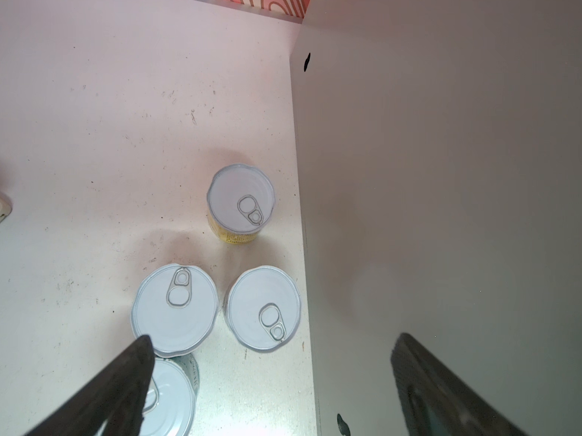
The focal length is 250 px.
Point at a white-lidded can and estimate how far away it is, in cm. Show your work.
Location: (263, 306)
Edges: (231, 330), (296, 286)
Size in the image = sqrt((296 - 231)^2 + (330 - 286)^2) = 78 px
Actual size: about 7.3 cm
Distance = focal length * actual size / size in the image = 250 * 7.3 / 78 = 23.4 cm
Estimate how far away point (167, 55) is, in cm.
36.6
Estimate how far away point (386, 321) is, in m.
0.175
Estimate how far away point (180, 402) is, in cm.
20.9
